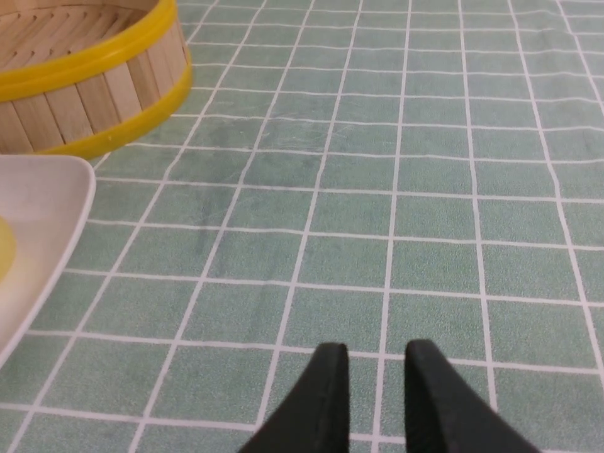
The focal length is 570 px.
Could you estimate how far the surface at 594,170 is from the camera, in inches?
13.5in from the camera.
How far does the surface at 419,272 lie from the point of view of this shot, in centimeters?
I'd say 29.2cm.
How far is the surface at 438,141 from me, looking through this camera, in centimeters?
About 38.2cm from the camera.
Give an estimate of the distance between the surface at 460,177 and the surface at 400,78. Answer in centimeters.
Around 13.5cm, point to point.
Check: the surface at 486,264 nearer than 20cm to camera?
no
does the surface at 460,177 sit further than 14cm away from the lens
yes
